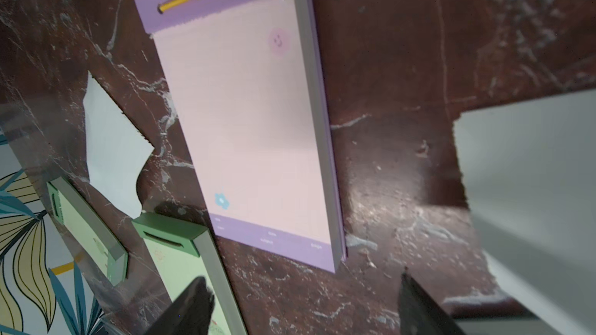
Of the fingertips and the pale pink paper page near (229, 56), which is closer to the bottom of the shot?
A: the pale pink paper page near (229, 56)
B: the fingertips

B

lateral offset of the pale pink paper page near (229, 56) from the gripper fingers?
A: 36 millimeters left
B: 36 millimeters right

A

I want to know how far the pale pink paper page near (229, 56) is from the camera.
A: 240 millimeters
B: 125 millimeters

B

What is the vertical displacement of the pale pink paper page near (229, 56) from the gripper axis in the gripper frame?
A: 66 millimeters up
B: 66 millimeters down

A

